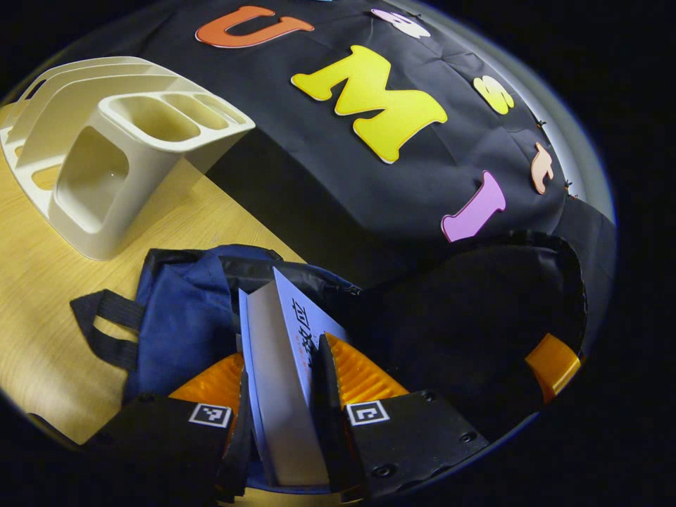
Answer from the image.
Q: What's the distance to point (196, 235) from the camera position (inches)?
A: It's 10.7 in away.
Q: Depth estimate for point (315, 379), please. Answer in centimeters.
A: It's 10.1 cm away.
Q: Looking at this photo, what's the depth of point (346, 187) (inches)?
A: The camera is 20.3 in from point (346, 187).
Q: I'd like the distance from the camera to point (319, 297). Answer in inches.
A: The depth is 9.5 in.
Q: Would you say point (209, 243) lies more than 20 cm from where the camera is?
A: yes
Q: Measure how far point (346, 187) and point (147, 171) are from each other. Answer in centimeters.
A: approx 45.9 cm
